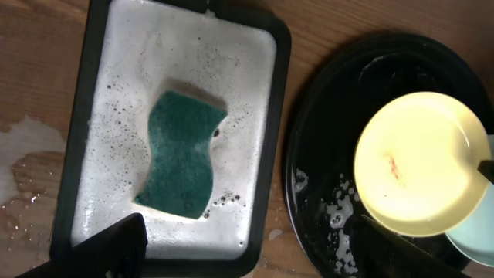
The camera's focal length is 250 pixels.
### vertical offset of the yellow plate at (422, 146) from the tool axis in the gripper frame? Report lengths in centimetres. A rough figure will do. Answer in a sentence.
The up/down move of the end effector in its own frame that lines it up with the yellow plate at (422, 146) is 8 centimetres down.

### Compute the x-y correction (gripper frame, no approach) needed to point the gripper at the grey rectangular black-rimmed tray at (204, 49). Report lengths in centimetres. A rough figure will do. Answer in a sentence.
The in-plane displacement from the gripper axis to the grey rectangular black-rimmed tray at (204, 49) amounts to 5 centimetres to the left and 4 centimetres up.

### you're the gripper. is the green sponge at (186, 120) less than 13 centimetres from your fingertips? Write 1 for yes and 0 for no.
0

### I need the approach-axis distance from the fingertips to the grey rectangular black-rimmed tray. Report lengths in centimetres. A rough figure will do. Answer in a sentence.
The approach-axis offset between the TCP and the grey rectangular black-rimmed tray is 21 centimetres.

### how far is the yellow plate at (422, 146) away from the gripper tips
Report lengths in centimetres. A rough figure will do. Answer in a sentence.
From the fingertips, the distance to the yellow plate comes to 34 centimetres.

